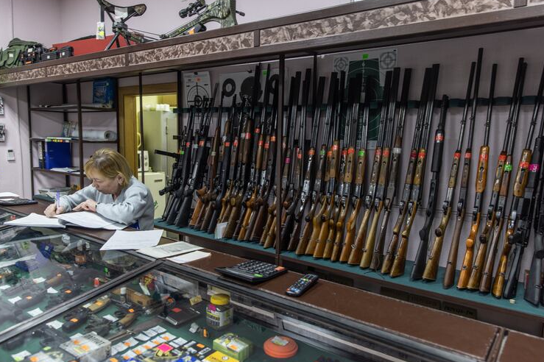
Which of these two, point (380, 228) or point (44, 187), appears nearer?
point (380, 228)

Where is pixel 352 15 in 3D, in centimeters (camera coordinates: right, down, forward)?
(40, -83, 194)

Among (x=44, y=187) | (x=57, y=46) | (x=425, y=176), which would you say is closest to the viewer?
(x=425, y=176)

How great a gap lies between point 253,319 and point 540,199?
1.67m

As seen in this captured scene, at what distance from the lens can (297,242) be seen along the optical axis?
2.63 meters

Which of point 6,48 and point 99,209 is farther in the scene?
point 6,48

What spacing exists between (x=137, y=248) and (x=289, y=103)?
6.02ft

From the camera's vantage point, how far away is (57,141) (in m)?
4.55

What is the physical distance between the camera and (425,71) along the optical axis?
2395 millimetres

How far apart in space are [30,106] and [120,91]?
1.37 meters

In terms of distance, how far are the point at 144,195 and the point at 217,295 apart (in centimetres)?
117

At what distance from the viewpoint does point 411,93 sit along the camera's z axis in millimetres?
2493

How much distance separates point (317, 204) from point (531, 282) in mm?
1303

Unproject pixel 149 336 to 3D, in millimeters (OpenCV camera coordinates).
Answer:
(-323, 412, 1013)

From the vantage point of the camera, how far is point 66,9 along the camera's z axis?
498cm

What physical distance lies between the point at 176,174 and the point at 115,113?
4.69 feet

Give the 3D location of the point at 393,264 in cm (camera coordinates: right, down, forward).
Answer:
(70, 48, 220)

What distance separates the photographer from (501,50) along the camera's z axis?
2.18 meters

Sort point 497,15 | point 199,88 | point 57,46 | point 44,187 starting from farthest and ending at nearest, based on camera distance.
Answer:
point 44,187
point 57,46
point 199,88
point 497,15

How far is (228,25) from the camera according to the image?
266cm

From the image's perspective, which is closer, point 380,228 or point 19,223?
point 19,223

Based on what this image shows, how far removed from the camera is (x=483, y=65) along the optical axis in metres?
2.24

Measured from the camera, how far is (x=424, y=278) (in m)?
2.12
